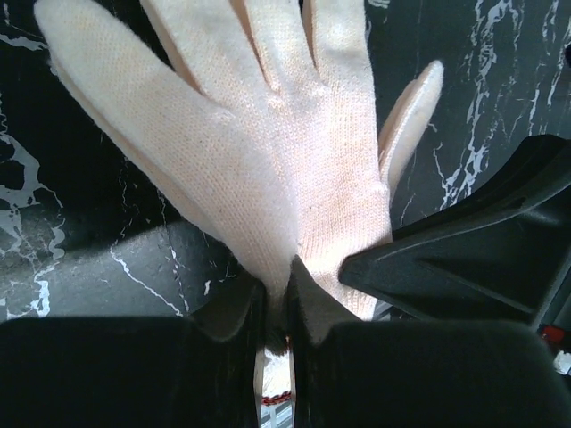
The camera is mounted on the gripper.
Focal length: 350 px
What about the cream glove at pixel (256, 140), within 0.04 m of the jaw tips? Reply YES or NO. NO.
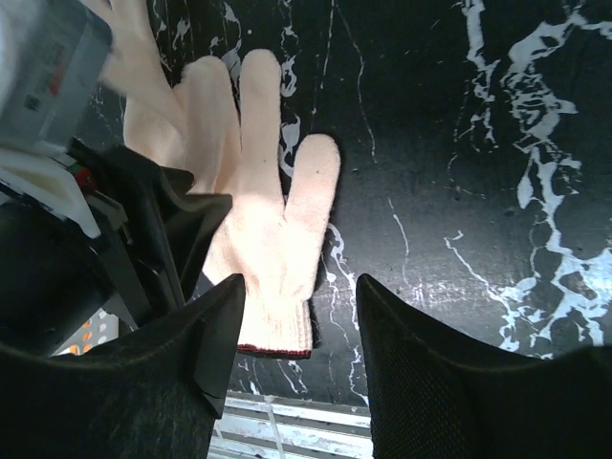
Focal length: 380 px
What about the cream glove at pixel (269, 239), within 0.2 m of the jaw tips? Reply YES or NO. YES.
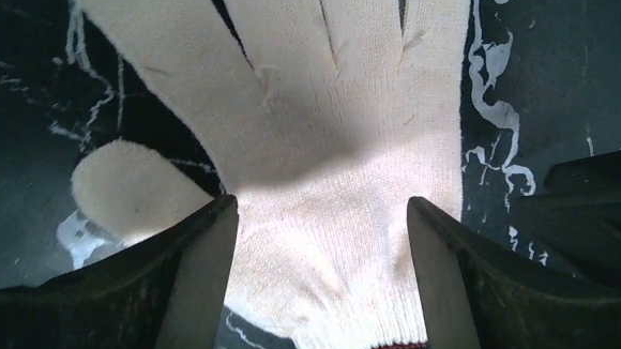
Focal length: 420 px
What about the glove at pixel (326, 124), within 0.052 m of the jaw tips? Reply YES or NO. YES.
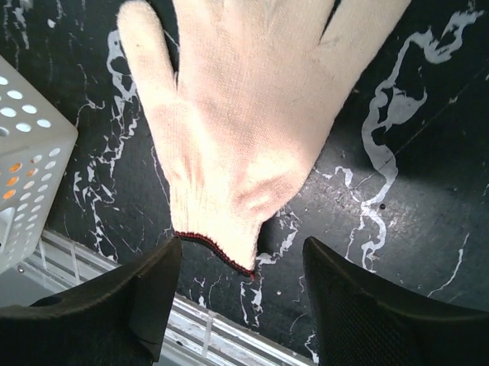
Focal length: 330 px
What about the cream glove at pixel (242, 124), within 0.17 m of the jaw tips? Reply YES or NO. YES.
